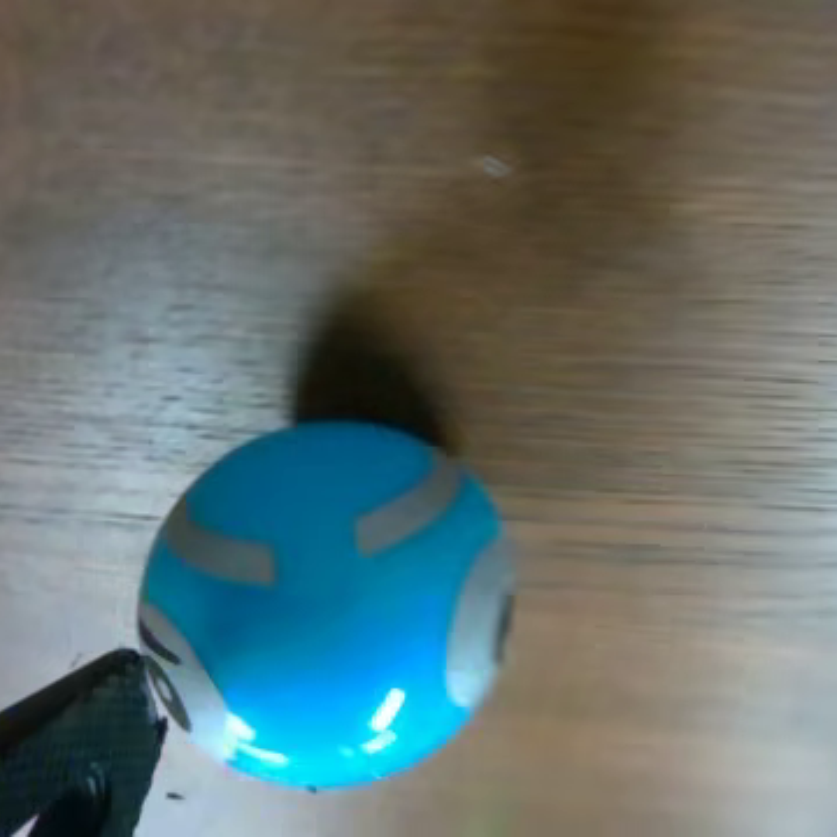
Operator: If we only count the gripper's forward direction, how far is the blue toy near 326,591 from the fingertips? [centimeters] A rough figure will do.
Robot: 1
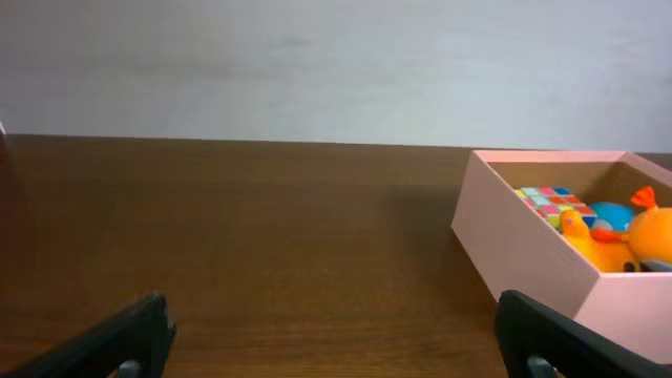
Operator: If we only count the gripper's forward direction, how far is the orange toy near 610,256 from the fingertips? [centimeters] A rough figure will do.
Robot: 16
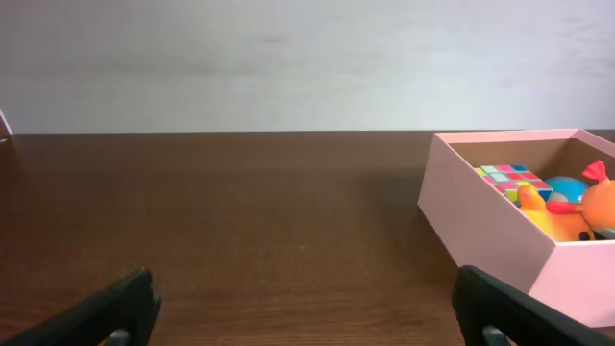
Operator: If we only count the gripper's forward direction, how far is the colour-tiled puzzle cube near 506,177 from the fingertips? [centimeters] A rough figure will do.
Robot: 26
